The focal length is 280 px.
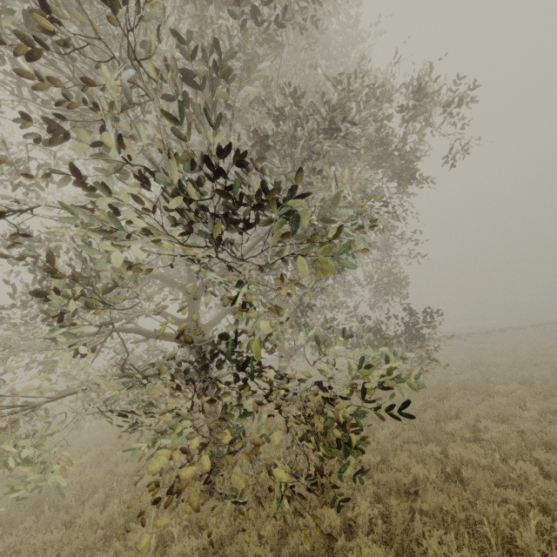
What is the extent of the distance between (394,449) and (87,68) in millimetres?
10298

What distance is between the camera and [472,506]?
17.5 feet

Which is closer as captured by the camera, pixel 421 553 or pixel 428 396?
pixel 421 553

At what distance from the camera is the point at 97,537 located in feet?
16.5

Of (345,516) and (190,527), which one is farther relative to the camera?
(190,527)

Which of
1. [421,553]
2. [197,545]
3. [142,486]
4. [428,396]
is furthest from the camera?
[428,396]

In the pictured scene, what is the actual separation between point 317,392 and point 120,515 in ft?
17.1

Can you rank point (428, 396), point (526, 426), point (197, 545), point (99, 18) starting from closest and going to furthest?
point (99, 18) < point (197, 545) < point (526, 426) < point (428, 396)

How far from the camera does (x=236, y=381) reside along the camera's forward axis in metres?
3.49

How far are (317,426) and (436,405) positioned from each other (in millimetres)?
9590

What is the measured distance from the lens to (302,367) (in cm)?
2230

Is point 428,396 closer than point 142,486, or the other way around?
point 142,486

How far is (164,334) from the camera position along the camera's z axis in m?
6.82

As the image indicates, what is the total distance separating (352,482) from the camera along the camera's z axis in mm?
6504

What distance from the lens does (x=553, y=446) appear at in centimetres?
664

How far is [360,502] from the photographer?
520cm

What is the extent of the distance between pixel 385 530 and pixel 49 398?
5890mm

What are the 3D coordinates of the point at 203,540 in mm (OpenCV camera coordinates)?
(-1316, 4571, 4867)

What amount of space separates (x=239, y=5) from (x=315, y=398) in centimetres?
512

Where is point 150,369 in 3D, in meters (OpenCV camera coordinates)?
(-1.85, 1.31, 4.01)

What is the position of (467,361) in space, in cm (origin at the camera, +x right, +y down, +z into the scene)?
(1104, 485, 1625)

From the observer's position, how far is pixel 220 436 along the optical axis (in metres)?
3.22
